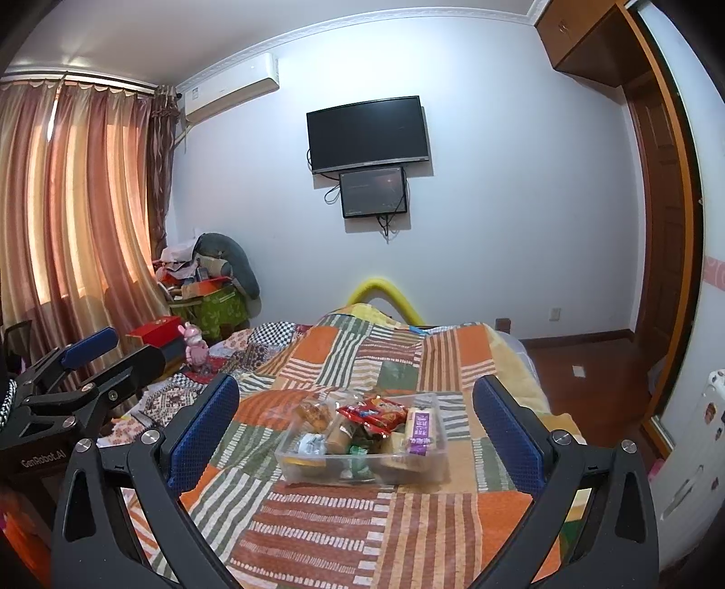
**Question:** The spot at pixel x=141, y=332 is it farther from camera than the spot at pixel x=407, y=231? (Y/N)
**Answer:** N.

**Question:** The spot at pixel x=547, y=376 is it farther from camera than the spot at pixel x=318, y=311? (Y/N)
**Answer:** N.

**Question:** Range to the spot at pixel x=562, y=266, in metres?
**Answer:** It's 1.51 metres away.

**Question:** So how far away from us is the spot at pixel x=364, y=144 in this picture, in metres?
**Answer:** 1.52 metres, roughly.

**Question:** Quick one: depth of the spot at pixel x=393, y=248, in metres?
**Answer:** Close to 1.73 metres.

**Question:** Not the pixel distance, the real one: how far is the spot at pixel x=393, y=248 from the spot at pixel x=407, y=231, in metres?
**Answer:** Somewhere around 0.13 metres.

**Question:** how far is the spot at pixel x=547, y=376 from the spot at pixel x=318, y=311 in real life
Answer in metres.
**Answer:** Best guess: 1.60 metres.

